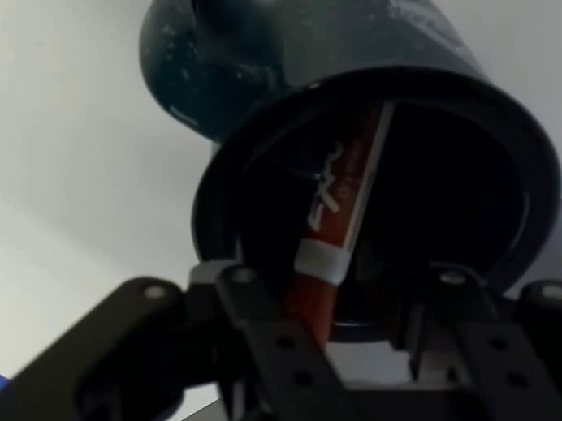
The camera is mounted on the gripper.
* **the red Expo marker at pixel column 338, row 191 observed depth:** 202 mm
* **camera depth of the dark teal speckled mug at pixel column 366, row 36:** 168 mm
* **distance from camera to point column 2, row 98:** 248 mm
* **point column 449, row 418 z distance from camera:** 95 mm
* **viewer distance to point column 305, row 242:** 201 mm
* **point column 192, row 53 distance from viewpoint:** 159 mm
